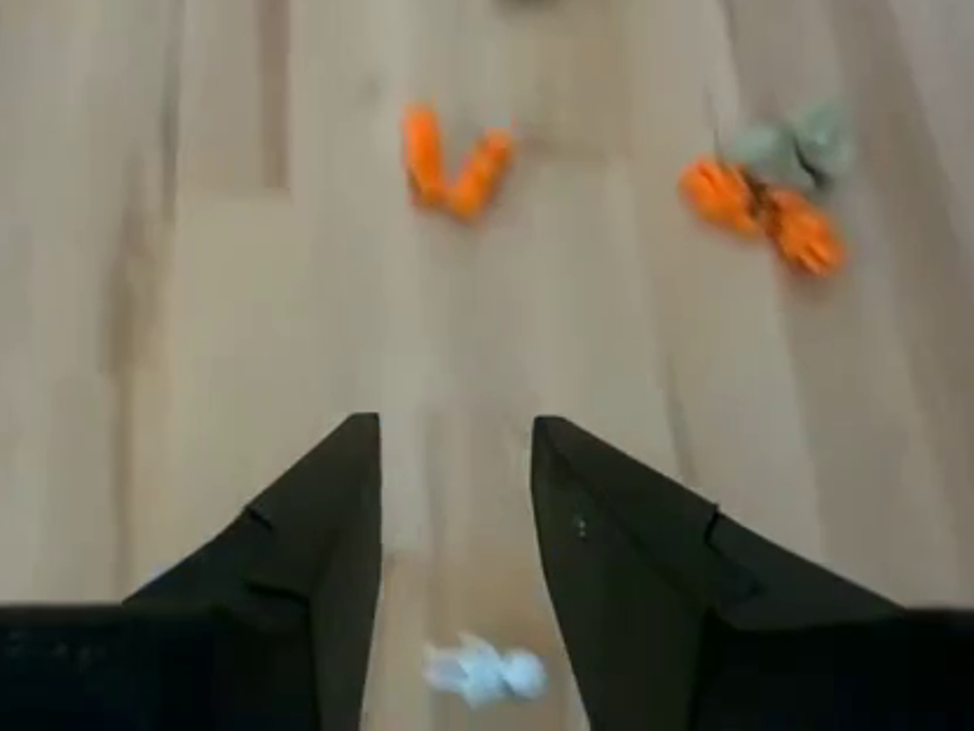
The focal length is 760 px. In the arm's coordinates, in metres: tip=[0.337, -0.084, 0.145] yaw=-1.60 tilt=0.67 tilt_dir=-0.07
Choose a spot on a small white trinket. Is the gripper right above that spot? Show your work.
Small white trinket: pixel (469, 668)
Spot straight below the gripper: (408, 517)
Offset right in the picture ≈ 0.018 m
Offset up in the picture ≈ -0.045 m
Picture right, in the arm's axes = (cos(yaw), sin(yaw)) = (cos(-1.60), sin(-1.60)) = (-0.029, -1.000)
Picture up, in the arm's axes = (-sin(yaw), cos(yaw)) = (1.000, -0.029)
Move = offset right * picture right + offset up * picture up = 0.018 * (-0.029, -1.000) + (-0.045) * (1.000, -0.029) = (-0.046, -0.017) m
New position = tip + move = (0.337, -0.084) + (-0.046, -0.017) = (0.291, -0.101) m
Distance to move = sqrt((-0.046)^2 + (-0.017)^2) = 0.049 m
Lined up (within 0.02 m)? 0.049 >= 0.02, so no
